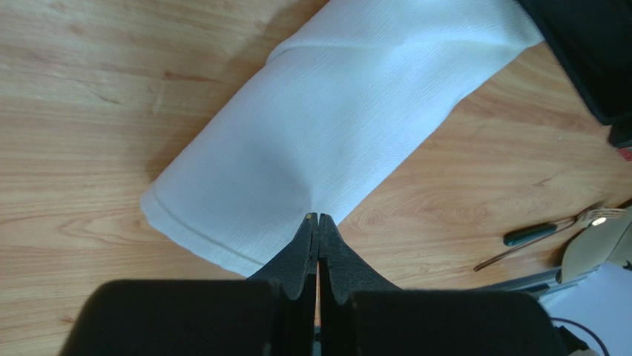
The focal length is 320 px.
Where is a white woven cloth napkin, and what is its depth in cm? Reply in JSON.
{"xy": [358, 85], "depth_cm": 13.6}
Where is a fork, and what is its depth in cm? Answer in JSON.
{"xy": [593, 216], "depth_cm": 42.0}
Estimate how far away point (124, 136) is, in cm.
12.9
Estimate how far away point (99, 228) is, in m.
0.15
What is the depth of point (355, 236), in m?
0.25
